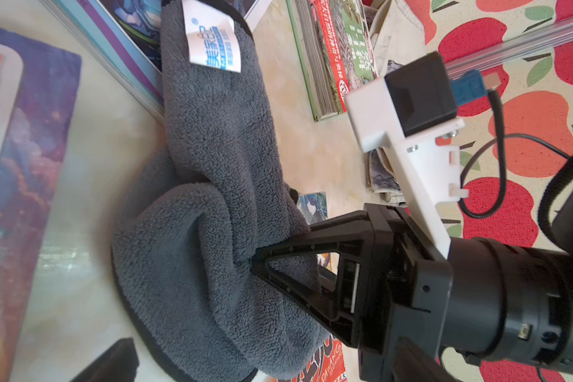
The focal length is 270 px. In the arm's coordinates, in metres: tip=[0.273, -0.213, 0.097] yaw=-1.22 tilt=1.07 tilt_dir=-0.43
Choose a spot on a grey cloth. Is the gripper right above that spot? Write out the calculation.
Grey cloth: at (207, 207)
Going straight down, the gripper lands at: (157, 321)
Error right in the image ≈ 0.003 m
Error up in the image ≈ 0.053 m
Image right, in the arm's axes = (cos(yaw), sin(yaw)) = (cos(-1.22), sin(-1.22)) = (0.344, -0.939)
Image up, in the arm's axes = (-sin(yaw), cos(yaw)) = (0.939, 0.344)
Move = error right · image right + error up · image up = 0.003 · (0.344, -0.939) + 0.053 · (0.939, 0.344) = (0.051, 0.015) m
Target = tip + move = (0.273, -0.213) + (0.051, 0.015) = (0.324, -0.198) m
Length of the move = √(0.051² + 0.015²) = 0.053 m
Lined up (within 0.02 m)? 0.053 ≥ 0.02, so no
